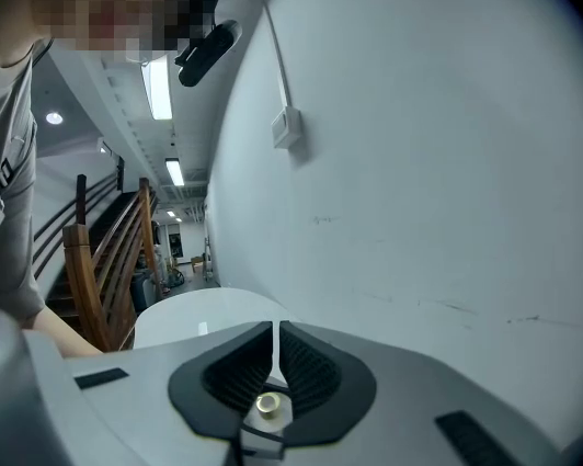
**Question:** checking depth order, the spot at pixel (x=424, y=253) or the spot at pixel (x=184, y=226) nearer the camera? Answer in JSON.
**Answer:** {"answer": "spot at pixel (x=424, y=253)"}

**Question:** More than 0.7 m between the camera and the spot at pixel (x=221, y=193)? Answer in JSON.
**Answer:** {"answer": true}

**Question:** What's the z-distance of the spot at pixel (x=370, y=114) from the camera in metres? Answer in JSON.
**Answer:** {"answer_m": 0.23}

